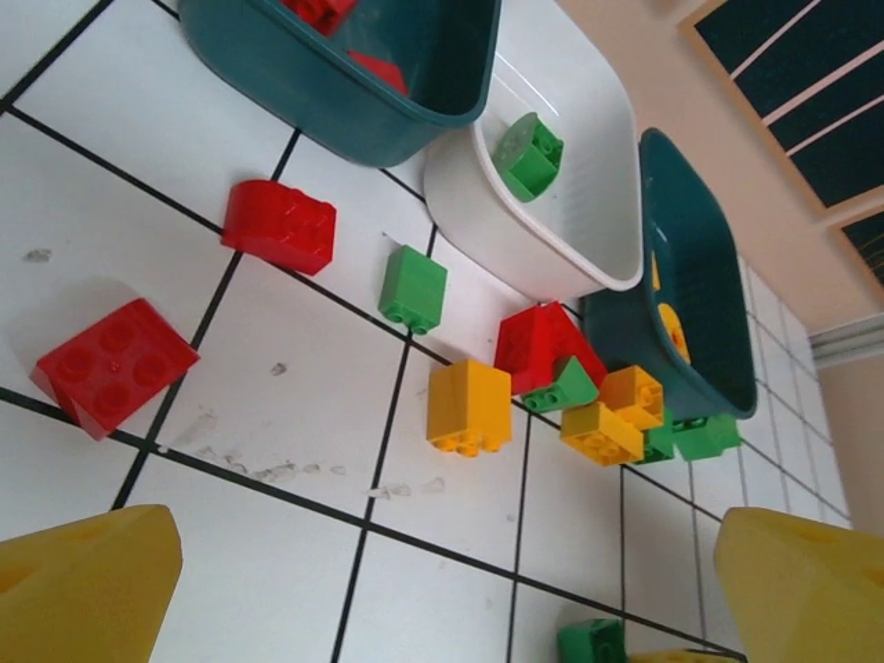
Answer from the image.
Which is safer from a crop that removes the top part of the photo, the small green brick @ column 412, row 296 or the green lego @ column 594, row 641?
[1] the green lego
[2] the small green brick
[1]

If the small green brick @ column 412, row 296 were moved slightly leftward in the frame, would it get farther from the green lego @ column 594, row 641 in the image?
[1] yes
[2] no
[1]

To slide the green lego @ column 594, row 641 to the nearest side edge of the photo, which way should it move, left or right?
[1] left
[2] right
[2]

